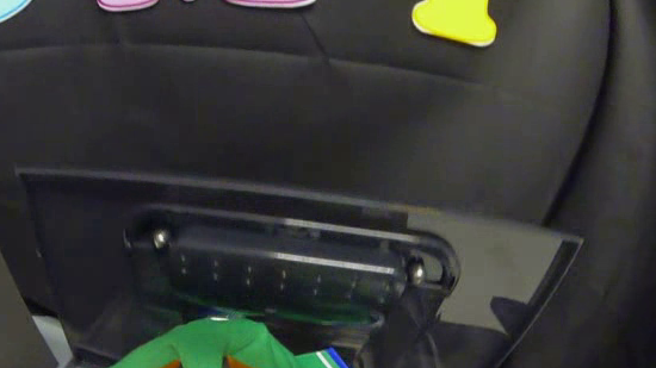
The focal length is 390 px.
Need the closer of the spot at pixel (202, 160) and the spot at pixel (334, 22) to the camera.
The spot at pixel (334, 22).
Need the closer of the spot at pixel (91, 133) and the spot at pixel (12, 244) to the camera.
The spot at pixel (91, 133).
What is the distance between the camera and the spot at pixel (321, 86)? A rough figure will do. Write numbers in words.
Five hundred ninety-seven millimetres.
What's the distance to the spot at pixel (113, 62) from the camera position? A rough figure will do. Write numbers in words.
Five hundred forty-three millimetres.
